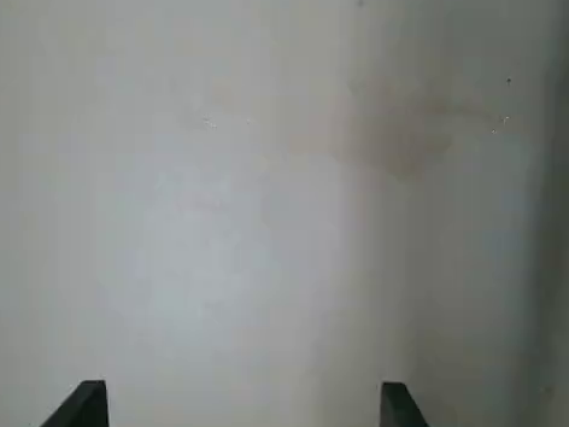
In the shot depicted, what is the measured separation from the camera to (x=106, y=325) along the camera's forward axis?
60.8 centimetres

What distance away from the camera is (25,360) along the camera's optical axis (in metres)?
0.619

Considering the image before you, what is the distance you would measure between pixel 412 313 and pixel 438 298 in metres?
0.037

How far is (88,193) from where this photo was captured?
58.1 centimetres

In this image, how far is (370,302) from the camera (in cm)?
59.5

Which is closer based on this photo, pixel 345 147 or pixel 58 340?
pixel 345 147

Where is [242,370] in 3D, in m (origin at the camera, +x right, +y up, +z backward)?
(-0.056, -0.211, -0.614)

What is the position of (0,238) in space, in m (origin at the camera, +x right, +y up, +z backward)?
(-0.368, -0.032, -0.592)

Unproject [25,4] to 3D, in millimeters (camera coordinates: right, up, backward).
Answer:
(-302, 244, -547)

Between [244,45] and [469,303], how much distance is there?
16.54 inches

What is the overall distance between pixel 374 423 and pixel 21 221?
537mm

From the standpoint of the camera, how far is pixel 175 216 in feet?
1.914

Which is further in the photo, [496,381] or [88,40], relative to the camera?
[496,381]

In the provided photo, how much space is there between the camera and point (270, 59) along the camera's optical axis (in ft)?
1.811

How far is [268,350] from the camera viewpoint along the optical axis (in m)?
0.609

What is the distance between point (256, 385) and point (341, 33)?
455mm

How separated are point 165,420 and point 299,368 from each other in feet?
0.663

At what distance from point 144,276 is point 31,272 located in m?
0.150

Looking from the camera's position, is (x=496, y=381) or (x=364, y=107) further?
(x=496, y=381)

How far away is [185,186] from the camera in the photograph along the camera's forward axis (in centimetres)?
57.7

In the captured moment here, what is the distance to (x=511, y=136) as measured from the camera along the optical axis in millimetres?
560
